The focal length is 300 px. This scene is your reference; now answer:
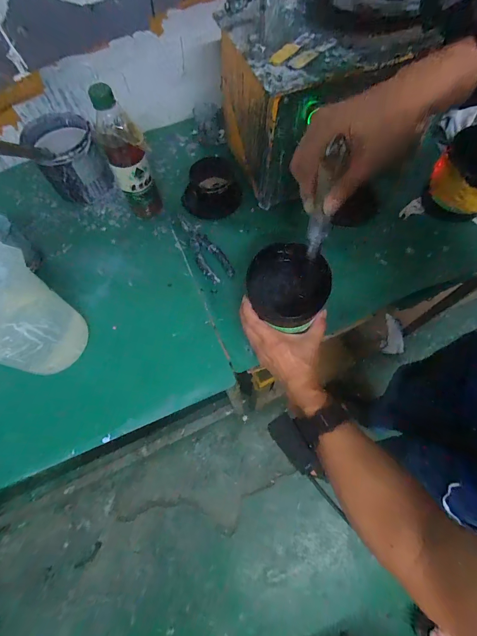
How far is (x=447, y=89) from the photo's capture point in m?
0.26

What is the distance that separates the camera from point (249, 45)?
448mm

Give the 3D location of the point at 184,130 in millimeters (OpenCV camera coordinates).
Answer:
(-136, -468, 741)

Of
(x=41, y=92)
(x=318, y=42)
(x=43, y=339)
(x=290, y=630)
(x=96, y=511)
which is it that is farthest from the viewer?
(x=96, y=511)

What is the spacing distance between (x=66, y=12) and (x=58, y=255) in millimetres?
428

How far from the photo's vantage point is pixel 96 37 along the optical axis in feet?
1.87

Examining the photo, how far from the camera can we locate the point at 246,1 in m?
0.40

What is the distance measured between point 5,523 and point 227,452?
780 millimetres

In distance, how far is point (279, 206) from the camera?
0.62m

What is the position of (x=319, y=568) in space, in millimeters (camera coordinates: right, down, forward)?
(278, 856, 1017)

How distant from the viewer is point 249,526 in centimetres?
107.3

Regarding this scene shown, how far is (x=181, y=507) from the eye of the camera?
111.7cm

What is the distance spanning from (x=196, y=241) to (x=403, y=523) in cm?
51.7

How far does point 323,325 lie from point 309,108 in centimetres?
33.3

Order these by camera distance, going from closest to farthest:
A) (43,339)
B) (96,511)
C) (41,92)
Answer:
(43,339) → (41,92) → (96,511)

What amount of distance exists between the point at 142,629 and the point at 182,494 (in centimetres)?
41.0

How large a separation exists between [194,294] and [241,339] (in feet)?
0.40

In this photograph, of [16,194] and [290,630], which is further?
[290,630]

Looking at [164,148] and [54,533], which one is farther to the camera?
[54,533]

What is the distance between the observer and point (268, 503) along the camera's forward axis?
1.10m

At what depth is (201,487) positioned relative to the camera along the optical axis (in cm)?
113.7

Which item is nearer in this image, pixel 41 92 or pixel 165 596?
pixel 41 92

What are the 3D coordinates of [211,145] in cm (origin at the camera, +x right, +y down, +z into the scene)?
(-6.3, -41.4, 71.1)
